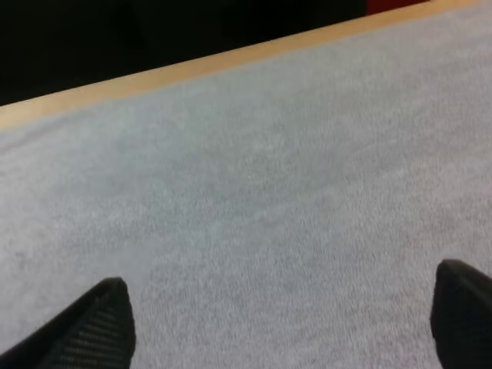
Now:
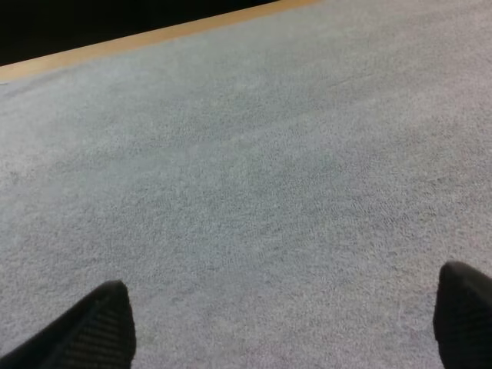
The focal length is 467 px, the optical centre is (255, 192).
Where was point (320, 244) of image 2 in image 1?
out of view
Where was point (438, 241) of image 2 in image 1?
out of view
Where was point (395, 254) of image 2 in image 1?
out of view
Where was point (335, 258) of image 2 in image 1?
out of view
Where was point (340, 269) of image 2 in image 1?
out of view
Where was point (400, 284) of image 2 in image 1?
out of view
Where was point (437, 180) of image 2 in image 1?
hidden
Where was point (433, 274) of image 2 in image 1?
out of view
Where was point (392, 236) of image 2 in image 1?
out of view
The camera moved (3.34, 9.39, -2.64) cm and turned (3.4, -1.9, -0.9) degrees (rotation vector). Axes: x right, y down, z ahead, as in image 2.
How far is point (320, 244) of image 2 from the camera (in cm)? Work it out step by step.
Same point in image 1: out of view, so can't triangulate
Depth by eye ≈ 33.4 cm
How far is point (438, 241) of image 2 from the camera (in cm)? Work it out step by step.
Same point in image 1: out of view, so can't triangulate
Depth by eye ≈ 31.9 cm
